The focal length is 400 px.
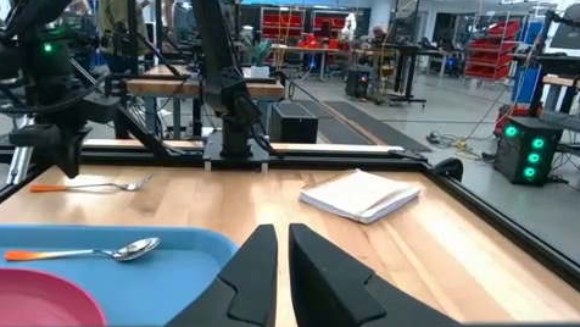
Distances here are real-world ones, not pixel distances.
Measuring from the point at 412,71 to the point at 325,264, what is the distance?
18.377 feet

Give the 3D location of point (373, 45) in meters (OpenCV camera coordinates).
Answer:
(1.070, -1.530, 5.351)

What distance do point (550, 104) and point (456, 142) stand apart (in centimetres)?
82.0

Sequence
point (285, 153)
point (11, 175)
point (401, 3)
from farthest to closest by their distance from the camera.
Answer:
1. point (401, 3)
2. point (285, 153)
3. point (11, 175)

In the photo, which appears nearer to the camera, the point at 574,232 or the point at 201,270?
the point at 201,270

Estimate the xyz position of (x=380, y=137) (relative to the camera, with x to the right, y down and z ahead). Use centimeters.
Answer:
(86.3, -25.0, 394.9)

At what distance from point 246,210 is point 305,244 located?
498 mm

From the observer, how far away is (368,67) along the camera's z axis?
5.36 meters

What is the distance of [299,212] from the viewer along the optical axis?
1.922 feet

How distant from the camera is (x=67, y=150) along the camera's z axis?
555mm

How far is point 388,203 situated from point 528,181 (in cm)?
350.6

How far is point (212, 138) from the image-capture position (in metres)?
0.85

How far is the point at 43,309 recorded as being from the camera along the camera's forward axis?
1.041 feet

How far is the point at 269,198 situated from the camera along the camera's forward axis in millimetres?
634

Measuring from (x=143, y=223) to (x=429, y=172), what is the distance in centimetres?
54.4

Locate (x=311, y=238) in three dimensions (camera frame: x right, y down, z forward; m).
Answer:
(0.005, 0.018, 0.094)

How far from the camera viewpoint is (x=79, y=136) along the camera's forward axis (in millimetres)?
565

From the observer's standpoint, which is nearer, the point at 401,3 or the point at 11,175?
the point at 11,175

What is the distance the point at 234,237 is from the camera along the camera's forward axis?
50.1 cm

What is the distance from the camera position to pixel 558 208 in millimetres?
3083

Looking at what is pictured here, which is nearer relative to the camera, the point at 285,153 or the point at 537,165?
the point at 285,153

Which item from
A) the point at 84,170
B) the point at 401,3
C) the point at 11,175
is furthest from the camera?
the point at 401,3

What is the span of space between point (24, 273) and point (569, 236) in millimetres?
3071
